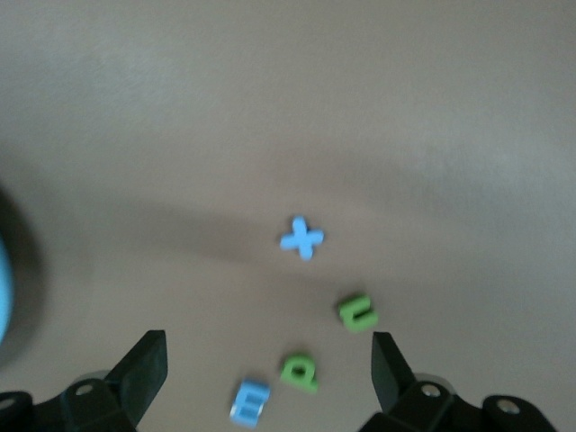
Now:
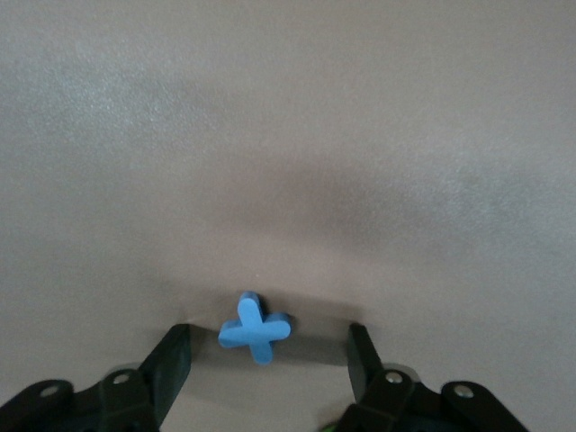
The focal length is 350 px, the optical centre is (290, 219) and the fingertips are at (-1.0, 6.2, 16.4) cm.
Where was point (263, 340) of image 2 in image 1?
[307, 245]
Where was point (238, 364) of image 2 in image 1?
[288, 264]
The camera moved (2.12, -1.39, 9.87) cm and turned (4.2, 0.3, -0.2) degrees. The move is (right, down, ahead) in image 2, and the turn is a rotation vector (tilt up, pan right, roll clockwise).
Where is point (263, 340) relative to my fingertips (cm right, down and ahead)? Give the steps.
In image 1: (307, 245)
Lens distortion: small
With the camera's turn undone = (307, 245) rotated by (-4.2, -0.3, 0.2) degrees = (305, 271)
Disparity in y = 271 − 340 = -69 px
Pixels from centre = 271 − 219 = 52 px
Depth = (focal length × move down − pixels from centre × move ahead) / disparity = (350 × (-1.39) − 52 × 9.87) / (-69) = (-486.5 − 513.24) / (-69) = -999.74 / (-69) = 14.5 cm
Right of the camera = (x − centre x) × depth / focal length = (263 − 290) × 14.5 / 350 = -1.1 cm
Down from the camera = (y − centre y) × depth / focal length = (340 − 219) × 14.5 / 350 = 5.0 cm
Offset = (right, down, depth) − fingertips = (-1.1, 5.0, 14.5) − (-1.0, 6.2, 16.4) = (-0.1, -1.2, -1.9) cm
Would closing now pinch that exact spot? maybe
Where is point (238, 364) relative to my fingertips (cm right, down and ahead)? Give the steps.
In image 1: (288, 264)
Lens distortion: small
With the camera's turn undone = (288, 264) rotated by (-4.2, -0.3, 0.2) degrees = (286, 290)
Disparity in y = 290 − 364 = -74 px
Pixels from centre = 290 − 219 = 71 px
Depth = (focal length × move down − pixels from centre × move ahead) / disparity = (350 × (-1.39) − 71 × 9.87) / (-74) = (-486.5 − 700.77) / (-74) = -1187.27 / (-74) = 16.0 cm
Right of the camera = (x − centre x) × depth / focal length = (238 − 290) × 16.0 / 350 = -2.4 cm
Down from the camera = (y − centre y) × depth / focal length = (364 − 219) × 16.0 / 350 = 6.6 cm
Offset = (right, down, depth) − fingertips = (-2.4, 6.6, 16.0) − (-1.0, 6.2, 16.4) = (-1.4, 0.4, -0.4) cm
Would closing now pinch that exact spot? yes
